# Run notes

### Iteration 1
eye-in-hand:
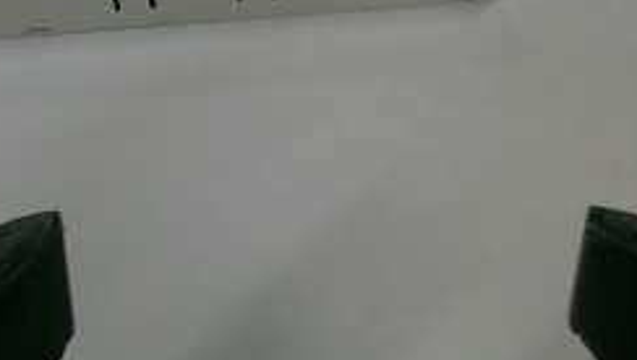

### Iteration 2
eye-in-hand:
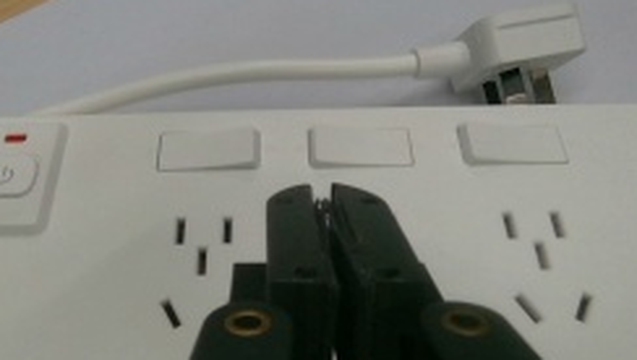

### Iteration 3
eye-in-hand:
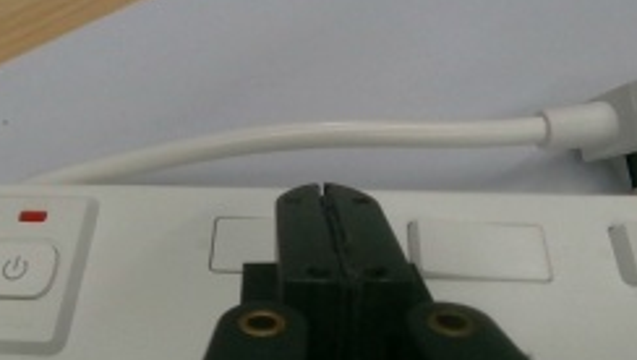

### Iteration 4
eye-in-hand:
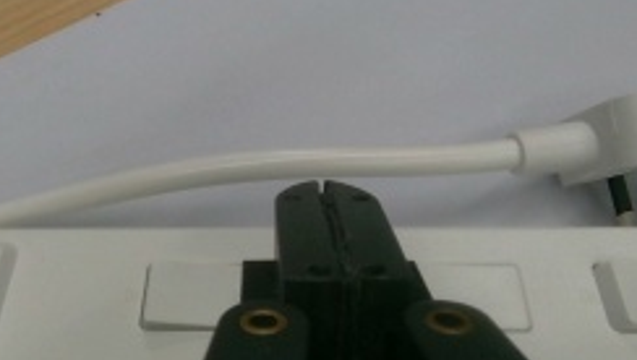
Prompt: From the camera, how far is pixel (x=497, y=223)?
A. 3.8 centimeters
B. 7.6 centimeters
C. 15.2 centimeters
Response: C. 15.2 centimeters

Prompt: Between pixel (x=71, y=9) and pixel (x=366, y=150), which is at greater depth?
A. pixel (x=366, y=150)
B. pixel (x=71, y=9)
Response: B. pixel (x=71, y=9)

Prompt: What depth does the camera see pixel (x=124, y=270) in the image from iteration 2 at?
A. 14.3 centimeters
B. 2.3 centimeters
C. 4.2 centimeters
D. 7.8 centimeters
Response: A. 14.3 centimeters

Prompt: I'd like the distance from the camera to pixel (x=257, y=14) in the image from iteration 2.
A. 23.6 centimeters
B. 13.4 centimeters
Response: A. 23.6 centimeters

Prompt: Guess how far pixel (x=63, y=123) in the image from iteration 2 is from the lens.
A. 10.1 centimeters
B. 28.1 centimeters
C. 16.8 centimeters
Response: C. 16.8 centimeters

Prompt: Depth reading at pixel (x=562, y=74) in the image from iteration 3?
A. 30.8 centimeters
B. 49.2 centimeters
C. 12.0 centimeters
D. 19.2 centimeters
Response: D. 19.2 centimeters

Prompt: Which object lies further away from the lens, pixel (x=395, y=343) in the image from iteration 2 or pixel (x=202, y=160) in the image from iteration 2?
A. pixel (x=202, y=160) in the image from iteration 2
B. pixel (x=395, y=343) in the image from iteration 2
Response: A. pixel (x=202, y=160) in the image from iteration 2

